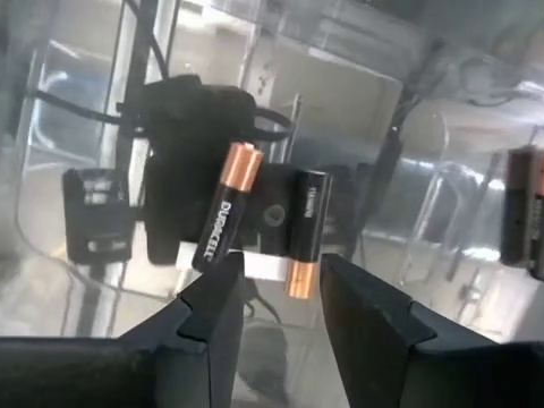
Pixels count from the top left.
is the point at (384, 136) further away than 3 inches from cam
(yes/no)
Yes.
In this picture, how far from the camera is the point at (116, 56)?
Approximately 4.3 inches.
So is the point at (524, 154) further from the camera than 13 inches, would you say? (yes/no)
No.
Depth to the point at (328, 203), please.
Approximately 5.2 inches.
Say the depth of the point at (275, 254).
Approximately 5.2 inches.
